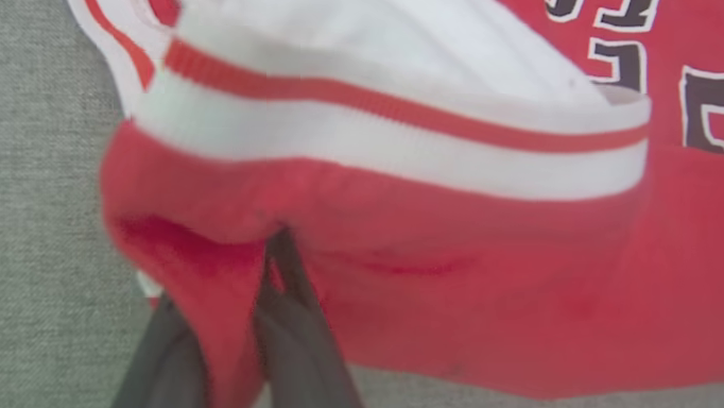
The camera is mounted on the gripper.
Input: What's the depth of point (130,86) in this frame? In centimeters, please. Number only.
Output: 13.1
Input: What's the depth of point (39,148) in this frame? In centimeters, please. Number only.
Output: 12.5
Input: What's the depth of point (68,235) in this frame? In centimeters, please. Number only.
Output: 12.4
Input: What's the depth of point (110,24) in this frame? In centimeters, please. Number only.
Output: 13.2
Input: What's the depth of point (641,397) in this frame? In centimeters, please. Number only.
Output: 18.8
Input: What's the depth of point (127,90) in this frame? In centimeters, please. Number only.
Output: 13.1
